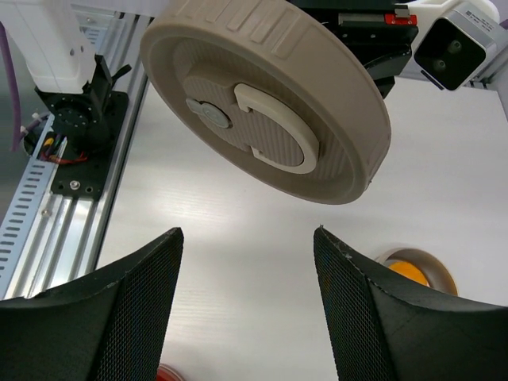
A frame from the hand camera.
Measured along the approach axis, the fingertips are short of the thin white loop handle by 2 centimetres.
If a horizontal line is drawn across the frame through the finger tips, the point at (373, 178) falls above it.
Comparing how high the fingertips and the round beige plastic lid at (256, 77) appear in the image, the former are lower.
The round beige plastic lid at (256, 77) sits 11 centimetres from the camera.
